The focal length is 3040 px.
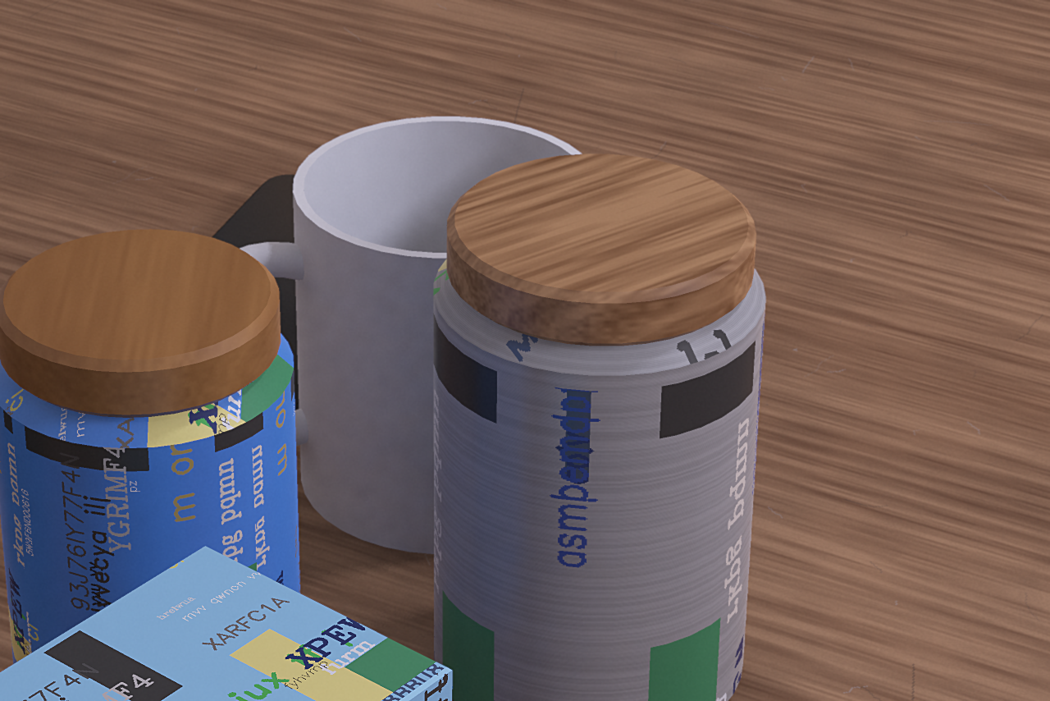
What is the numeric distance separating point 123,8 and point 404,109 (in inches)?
5.65

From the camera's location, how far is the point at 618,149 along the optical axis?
1096 mm

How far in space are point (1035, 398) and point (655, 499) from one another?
0.240 meters

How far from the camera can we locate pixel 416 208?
2.983ft

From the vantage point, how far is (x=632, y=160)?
0.782m

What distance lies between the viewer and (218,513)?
0.692 metres

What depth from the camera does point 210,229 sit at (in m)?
1.040

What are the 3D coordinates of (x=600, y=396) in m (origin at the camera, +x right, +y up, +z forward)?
(0.018, -0.011, 0.731)

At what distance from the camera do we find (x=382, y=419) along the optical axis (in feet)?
2.800

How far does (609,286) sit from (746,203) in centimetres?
34.4

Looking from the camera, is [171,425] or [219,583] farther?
[171,425]

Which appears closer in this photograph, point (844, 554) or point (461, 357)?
point (461, 357)

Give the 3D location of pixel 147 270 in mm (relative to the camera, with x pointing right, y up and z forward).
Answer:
(-88, 19, 705)

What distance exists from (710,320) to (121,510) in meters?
0.152

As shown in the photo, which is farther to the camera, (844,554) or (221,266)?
(844,554)

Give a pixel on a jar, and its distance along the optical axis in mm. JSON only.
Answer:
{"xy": [139, 423], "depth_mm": 677}

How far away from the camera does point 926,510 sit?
89.6 centimetres

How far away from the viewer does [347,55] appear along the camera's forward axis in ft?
3.814
